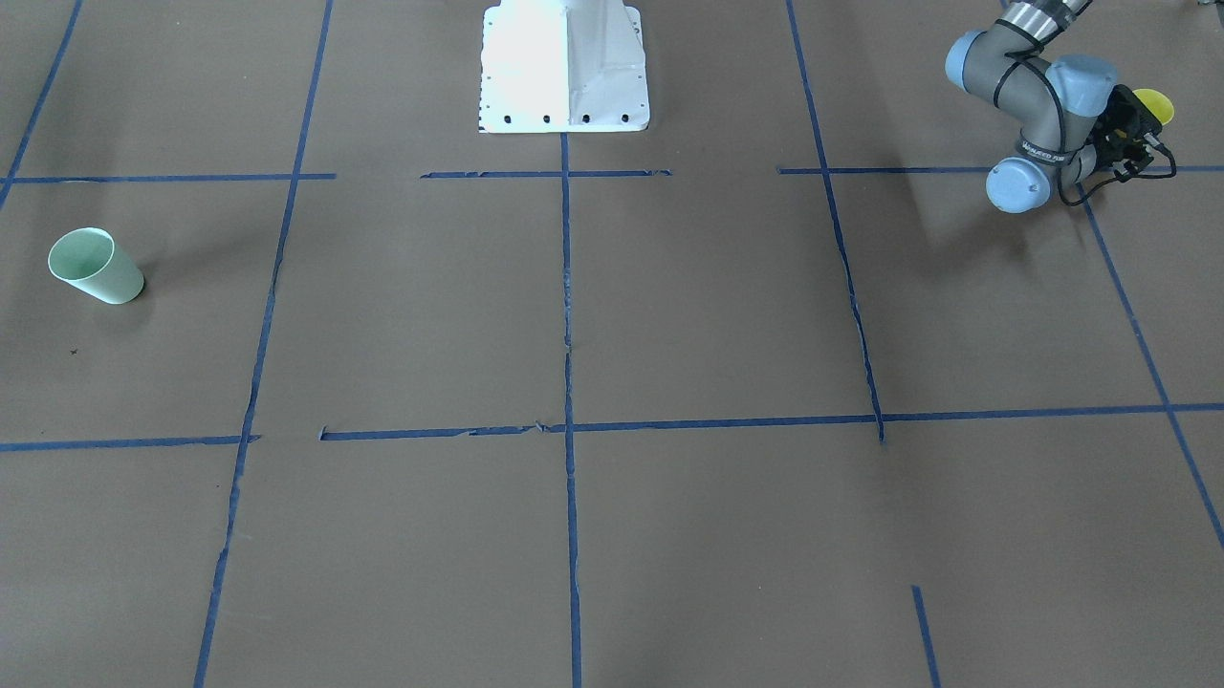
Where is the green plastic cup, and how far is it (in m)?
(88, 259), 0.850 m
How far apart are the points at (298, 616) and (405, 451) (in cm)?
21.1
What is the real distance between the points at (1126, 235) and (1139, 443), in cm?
34.6
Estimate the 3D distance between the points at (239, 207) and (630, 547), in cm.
73.2
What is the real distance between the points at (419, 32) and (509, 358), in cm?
61.8
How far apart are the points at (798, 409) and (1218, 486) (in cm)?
54.1
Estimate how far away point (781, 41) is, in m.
1.131
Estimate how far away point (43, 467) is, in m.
0.785
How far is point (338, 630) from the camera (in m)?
0.728
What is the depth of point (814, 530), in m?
0.798
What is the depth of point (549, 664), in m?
0.724
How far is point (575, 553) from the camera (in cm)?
77.6
